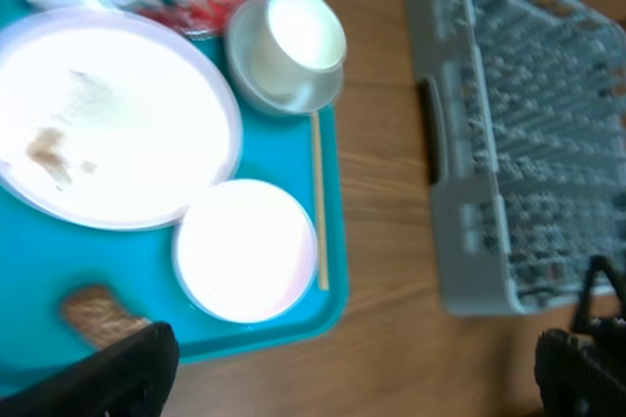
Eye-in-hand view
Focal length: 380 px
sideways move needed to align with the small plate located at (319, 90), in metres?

Left by 0.04 m.

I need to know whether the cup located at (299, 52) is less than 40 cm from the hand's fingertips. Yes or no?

Yes.

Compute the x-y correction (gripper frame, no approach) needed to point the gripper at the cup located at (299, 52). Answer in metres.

Left by 0.05 m / up by 0.05 m.

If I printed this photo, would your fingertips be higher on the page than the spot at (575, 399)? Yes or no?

Yes.

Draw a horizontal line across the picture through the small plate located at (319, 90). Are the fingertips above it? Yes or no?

No.

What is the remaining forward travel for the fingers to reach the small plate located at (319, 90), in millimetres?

320 mm.

